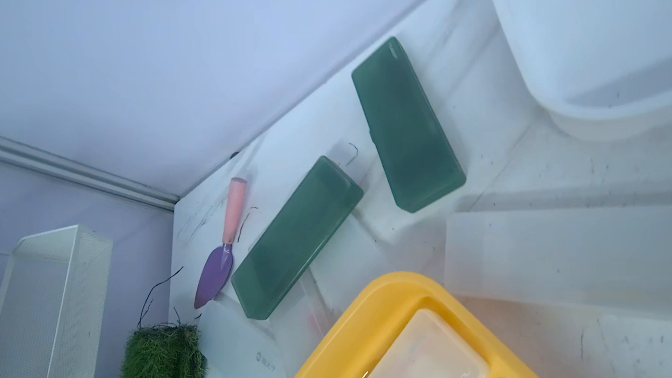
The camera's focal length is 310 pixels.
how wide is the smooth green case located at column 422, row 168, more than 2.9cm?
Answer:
Yes
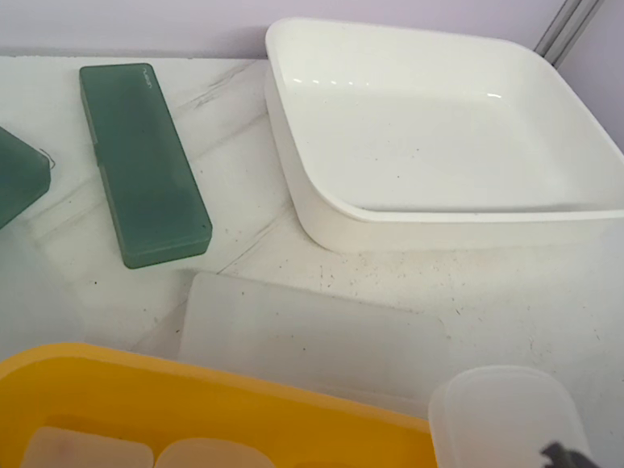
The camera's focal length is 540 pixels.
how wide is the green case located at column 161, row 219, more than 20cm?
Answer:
No
